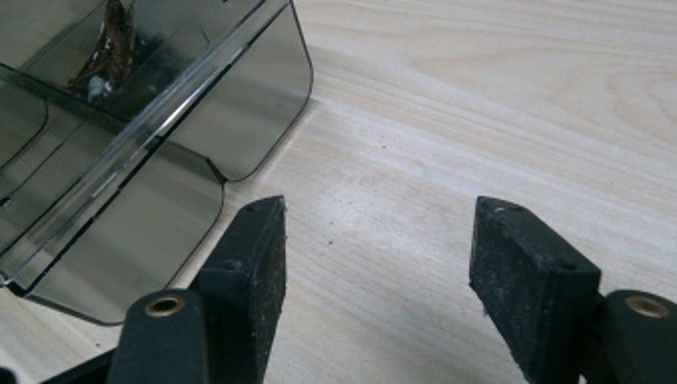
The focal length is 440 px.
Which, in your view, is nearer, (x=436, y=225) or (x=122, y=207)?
(x=122, y=207)

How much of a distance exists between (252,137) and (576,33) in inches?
5.36

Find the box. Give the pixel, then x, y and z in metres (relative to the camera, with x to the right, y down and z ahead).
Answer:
(168, 153), at (-0.051, -0.012, 0.131)

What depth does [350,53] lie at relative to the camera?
0.648 feet

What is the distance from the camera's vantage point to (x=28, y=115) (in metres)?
0.22

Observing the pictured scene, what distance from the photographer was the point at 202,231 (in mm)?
157

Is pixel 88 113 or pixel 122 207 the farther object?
pixel 88 113

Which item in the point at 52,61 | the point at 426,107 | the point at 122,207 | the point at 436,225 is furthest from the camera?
the point at 52,61

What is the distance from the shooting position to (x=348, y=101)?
18.2cm

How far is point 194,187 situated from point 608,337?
0.12m

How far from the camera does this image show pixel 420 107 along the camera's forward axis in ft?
0.56

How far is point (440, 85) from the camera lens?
17.6 cm

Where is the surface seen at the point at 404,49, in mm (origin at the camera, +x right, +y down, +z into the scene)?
(29, -63, 192)

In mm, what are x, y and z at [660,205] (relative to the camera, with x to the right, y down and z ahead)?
(98, 4, 131)

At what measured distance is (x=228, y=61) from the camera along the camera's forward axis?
0.14m

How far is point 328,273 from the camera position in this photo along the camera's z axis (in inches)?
5.63

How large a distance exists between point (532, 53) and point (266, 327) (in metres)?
0.15

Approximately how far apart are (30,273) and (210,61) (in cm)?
7.7
